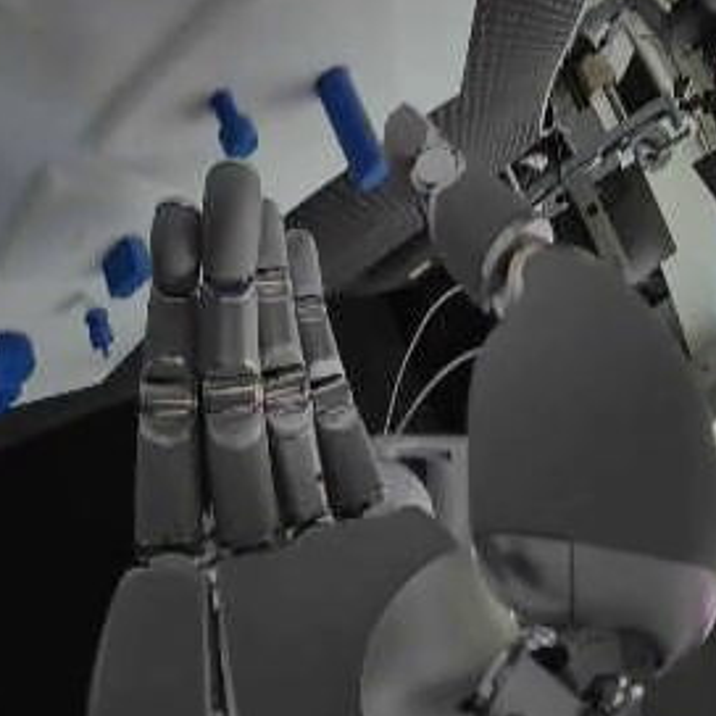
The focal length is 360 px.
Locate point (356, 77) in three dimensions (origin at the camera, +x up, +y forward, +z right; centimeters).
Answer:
(10.6, 14.6, -0.3)

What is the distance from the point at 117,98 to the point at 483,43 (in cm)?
20.3

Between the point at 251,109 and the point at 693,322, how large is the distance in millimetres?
4143

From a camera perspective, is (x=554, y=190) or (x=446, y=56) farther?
(x=554, y=190)

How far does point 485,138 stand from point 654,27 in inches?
104.20

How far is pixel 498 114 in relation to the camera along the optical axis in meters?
0.304

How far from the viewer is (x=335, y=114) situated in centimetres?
13.1

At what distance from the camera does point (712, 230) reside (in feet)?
6.629

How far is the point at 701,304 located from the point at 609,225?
283.9 centimetres

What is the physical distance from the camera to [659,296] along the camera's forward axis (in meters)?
2.978

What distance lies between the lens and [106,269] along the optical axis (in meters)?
0.148

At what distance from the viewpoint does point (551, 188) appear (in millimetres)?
1026

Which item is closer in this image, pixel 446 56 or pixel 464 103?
pixel 446 56

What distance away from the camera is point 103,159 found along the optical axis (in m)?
0.102

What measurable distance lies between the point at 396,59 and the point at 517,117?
264 millimetres

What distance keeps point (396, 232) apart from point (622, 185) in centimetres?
101.9

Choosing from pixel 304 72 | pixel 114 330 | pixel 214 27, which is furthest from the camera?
pixel 114 330

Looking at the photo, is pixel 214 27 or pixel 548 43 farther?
pixel 548 43

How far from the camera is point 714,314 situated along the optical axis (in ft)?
7.448

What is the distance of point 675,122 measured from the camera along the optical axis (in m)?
0.759

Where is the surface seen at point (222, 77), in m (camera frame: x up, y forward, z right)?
(0.077, 0.103, -0.050)

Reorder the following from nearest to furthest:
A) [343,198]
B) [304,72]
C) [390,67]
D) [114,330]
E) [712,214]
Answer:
[304,72] → [390,67] → [114,330] → [343,198] → [712,214]

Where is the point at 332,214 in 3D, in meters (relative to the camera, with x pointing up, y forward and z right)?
(0.106, 0.315, -0.024)
